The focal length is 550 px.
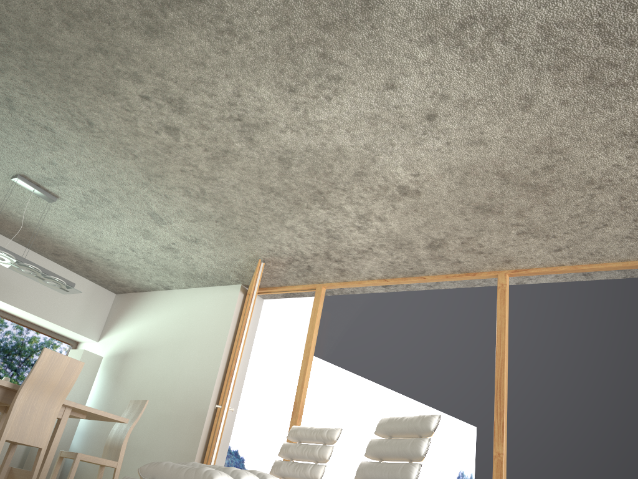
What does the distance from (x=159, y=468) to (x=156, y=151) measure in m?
2.32

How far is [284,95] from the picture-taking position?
3.31m

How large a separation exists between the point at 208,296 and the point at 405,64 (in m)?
4.23

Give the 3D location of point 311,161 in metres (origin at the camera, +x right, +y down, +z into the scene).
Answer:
(-0.05, -0.43, 3.87)

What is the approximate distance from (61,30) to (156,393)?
4160 mm

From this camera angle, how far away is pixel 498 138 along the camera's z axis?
3.31 m

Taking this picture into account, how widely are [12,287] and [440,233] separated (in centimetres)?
483

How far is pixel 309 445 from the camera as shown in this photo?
444 centimetres

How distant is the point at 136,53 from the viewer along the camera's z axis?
3.23 meters

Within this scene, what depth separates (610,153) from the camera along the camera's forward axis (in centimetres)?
324

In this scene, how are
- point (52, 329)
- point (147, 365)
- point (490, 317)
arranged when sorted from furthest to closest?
point (52, 329), point (147, 365), point (490, 317)

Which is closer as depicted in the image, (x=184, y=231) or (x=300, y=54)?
(x=300, y=54)

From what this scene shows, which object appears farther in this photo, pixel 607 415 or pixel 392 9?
pixel 607 415

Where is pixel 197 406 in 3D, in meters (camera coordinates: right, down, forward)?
(-1.24, 1.88, 5.65)

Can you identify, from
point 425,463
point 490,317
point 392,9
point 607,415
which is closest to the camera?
point 392,9

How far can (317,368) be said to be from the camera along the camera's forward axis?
17.4 feet

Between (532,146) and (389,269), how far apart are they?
85.2 inches

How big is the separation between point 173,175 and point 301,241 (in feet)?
4.23

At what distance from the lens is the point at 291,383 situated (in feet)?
72.9

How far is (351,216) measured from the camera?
444 centimetres

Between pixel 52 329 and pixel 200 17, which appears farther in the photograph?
pixel 52 329

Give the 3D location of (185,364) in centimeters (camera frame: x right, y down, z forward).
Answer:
(-146, 155, 604)

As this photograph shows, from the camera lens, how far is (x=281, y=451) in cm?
458
